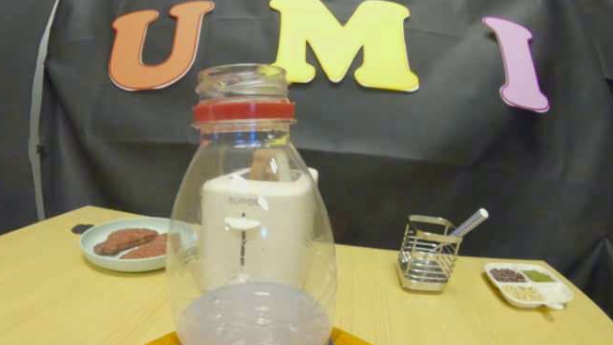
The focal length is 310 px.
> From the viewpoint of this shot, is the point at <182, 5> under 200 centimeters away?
Yes.
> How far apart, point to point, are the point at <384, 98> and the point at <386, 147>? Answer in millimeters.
121
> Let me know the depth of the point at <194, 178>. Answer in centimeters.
9
